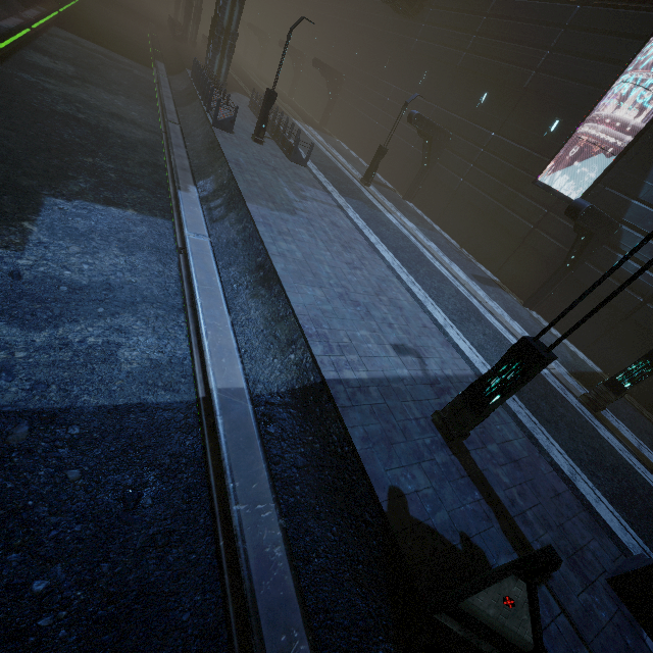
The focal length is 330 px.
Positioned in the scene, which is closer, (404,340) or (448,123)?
(404,340)

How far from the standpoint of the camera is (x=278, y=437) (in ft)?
19.5

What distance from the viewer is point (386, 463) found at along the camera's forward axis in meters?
5.42

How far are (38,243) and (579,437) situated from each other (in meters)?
14.2

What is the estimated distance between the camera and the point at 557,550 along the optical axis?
5656 mm

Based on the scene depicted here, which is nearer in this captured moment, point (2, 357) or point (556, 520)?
point (2, 357)

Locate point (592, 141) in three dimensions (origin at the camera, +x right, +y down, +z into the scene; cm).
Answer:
(1252, -872, 1538)

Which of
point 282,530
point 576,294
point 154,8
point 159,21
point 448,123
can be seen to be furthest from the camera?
point 154,8

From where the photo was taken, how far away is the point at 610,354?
46.9 ft

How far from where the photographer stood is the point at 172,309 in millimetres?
7414

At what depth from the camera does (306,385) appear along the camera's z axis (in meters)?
6.48

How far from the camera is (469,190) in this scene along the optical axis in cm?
2036

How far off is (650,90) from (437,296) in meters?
12.0

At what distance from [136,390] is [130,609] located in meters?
3.05

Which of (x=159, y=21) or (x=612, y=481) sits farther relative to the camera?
(x=159, y=21)

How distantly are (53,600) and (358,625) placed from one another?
356cm

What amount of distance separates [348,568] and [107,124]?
17.4m

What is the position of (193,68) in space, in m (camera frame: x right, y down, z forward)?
(-9.15, -17.70, 22.44)

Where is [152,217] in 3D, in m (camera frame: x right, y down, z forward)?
(-5.23, -3.27, 9.81)

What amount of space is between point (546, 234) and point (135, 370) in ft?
62.7

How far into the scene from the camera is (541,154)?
57.2ft

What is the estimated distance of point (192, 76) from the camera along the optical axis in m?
22.7

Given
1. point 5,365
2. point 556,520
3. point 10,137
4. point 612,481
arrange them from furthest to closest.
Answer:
point 10,137 → point 612,481 → point 556,520 → point 5,365
